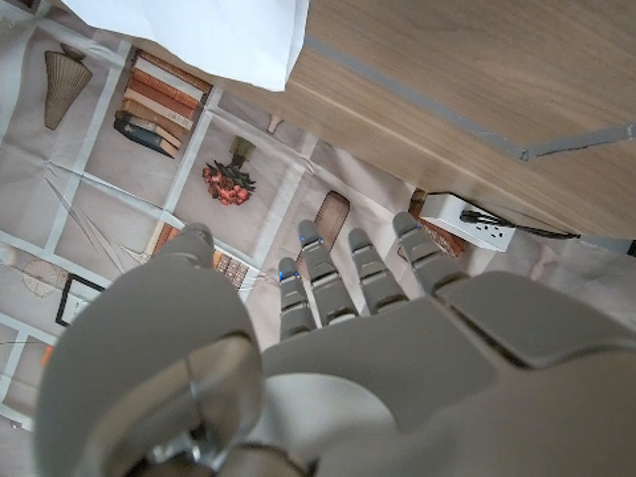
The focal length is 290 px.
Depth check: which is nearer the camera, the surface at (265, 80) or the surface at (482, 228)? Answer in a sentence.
Comparing how far the surface at (265, 80) and the surface at (482, 228) are from the camera, the nearer is the surface at (265, 80).

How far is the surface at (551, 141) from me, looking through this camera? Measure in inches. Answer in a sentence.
The photo places the surface at (551, 141) at a depth of 10.9 inches.

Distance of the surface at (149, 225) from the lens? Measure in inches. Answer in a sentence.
From the viewpoint of this photo, the surface at (149, 225) is 20.4 inches away.

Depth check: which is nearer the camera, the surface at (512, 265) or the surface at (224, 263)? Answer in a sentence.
For the surface at (512, 265) versus the surface at (224, 263), closer to the camera is the surface at (224, 263).

